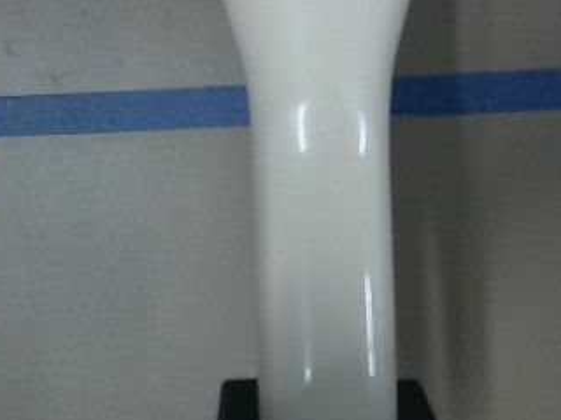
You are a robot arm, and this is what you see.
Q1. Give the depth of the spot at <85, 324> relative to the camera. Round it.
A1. Approx. 0.21m.

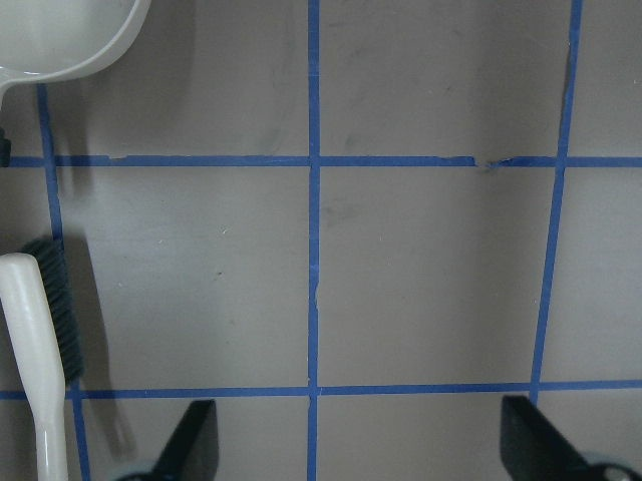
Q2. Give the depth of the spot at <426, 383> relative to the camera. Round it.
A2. Approx. 0.50m.

